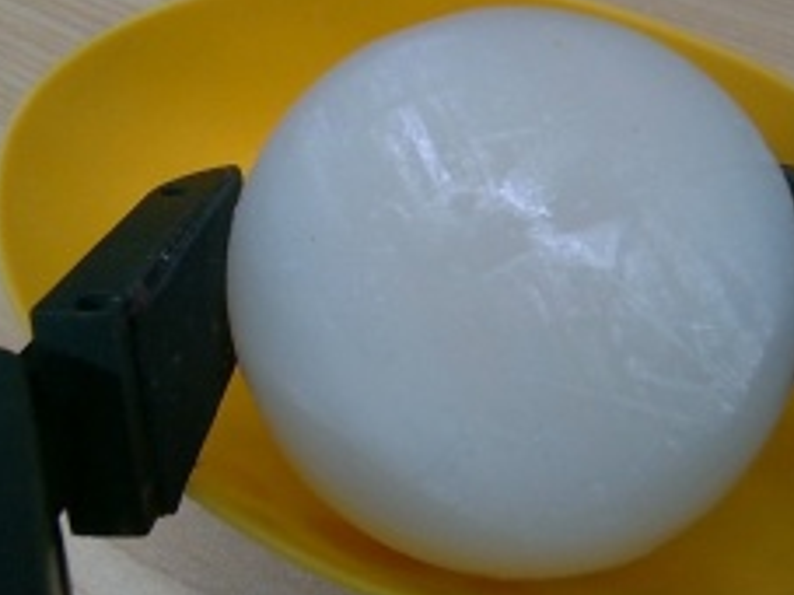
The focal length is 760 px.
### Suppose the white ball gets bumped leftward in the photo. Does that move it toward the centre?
yes

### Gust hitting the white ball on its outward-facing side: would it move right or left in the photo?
left

